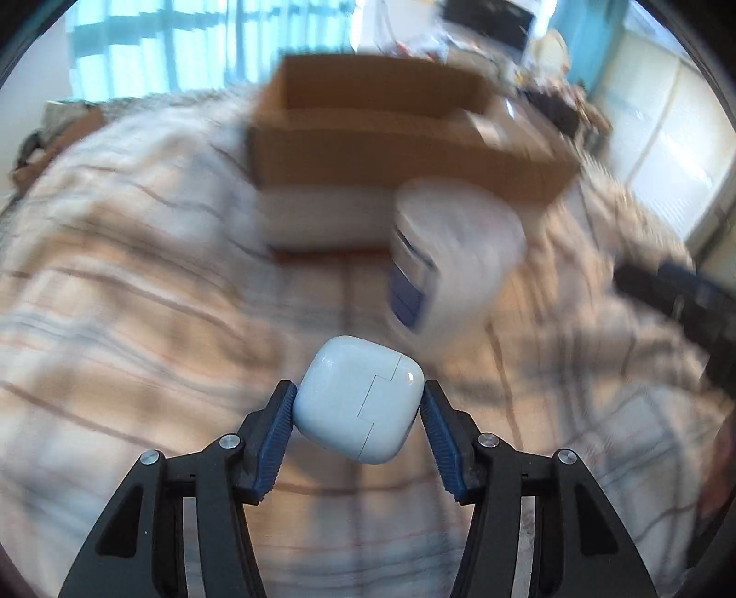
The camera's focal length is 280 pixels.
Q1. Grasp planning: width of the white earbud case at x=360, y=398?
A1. 4.6 cm

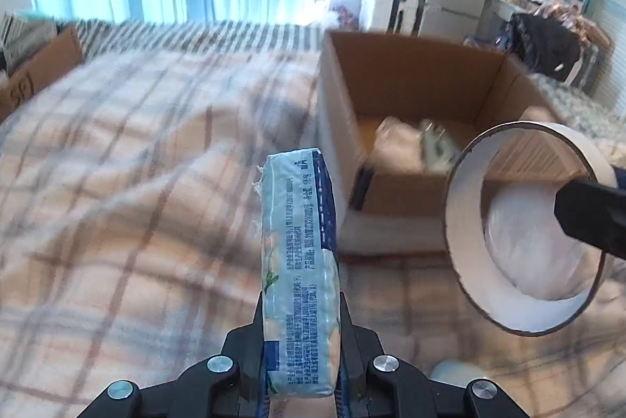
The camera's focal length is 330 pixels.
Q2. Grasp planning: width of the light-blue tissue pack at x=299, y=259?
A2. 2.1 cm

